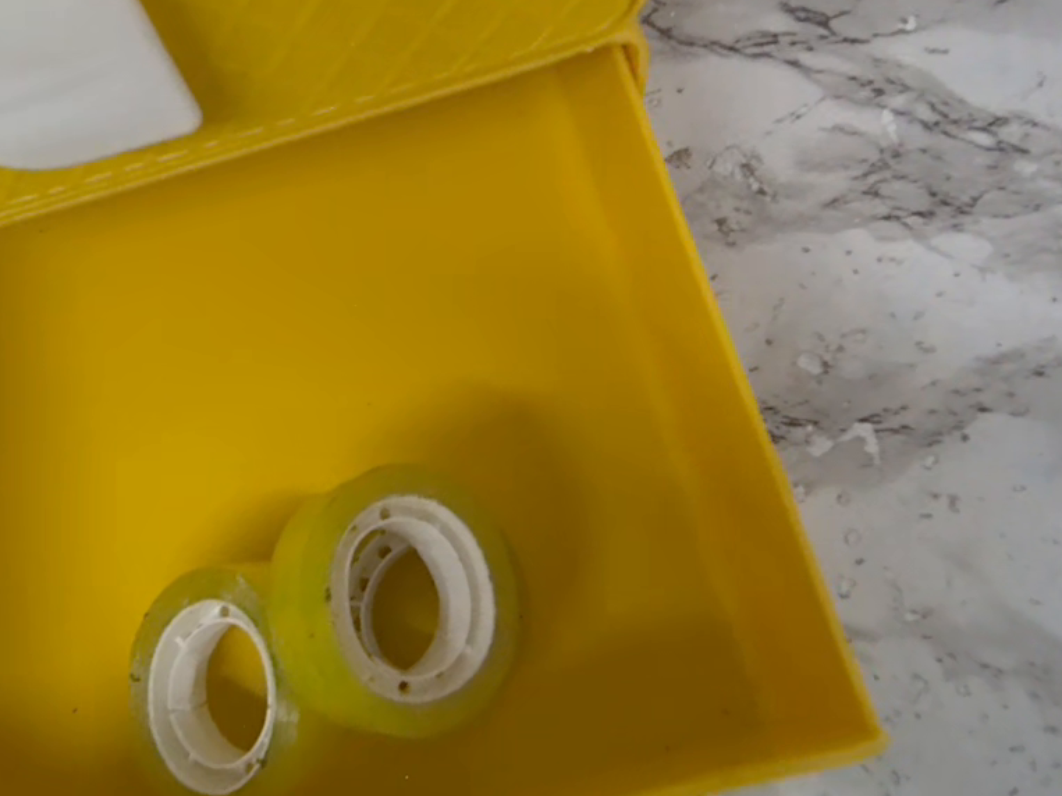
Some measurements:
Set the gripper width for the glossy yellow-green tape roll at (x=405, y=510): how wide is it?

That'd be about 48 millimetres.

